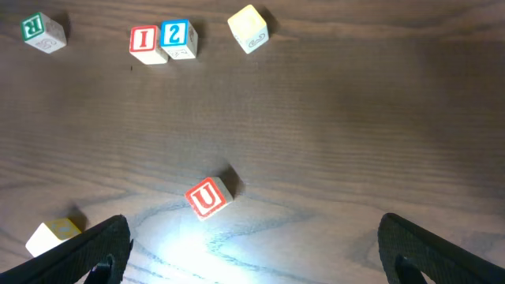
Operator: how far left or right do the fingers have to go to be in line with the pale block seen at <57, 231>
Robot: That's 203 mm to the left.
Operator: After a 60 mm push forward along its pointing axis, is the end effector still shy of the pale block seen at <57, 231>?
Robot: Yep.
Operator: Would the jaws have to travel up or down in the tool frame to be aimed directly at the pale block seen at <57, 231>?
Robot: The gripper should go down.
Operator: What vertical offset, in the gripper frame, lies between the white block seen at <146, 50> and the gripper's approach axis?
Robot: Shift 46 mm up to line up.
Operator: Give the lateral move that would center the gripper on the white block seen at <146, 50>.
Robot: Should be 111 mm to the left.
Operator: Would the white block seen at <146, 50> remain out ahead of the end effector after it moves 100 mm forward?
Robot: Yep.
